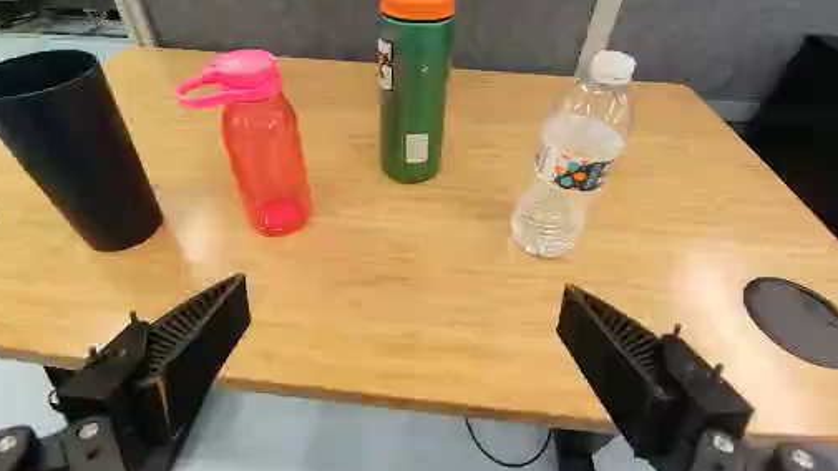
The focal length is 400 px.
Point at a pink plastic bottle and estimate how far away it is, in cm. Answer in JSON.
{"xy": [261, 133], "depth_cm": 33.0}
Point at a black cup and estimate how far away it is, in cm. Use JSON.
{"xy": [47, 101], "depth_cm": 27.8}
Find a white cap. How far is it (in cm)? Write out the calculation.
Location: (611, 67)
Endpoints: (591, 64), (633, 72)
Size in the image = √((633 − 591)² + (72 − 64)²) = 43 px
Actual size ≈ 2.8 cm
Depth = focal length × actual size / size in the image = 400 × 2.8 / 43 = 26.0 cm
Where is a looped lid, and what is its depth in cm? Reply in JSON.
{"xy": [246, 75], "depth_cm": 30.1}
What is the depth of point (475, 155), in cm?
52.1
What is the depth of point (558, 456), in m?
0.831
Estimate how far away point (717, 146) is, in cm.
55.4
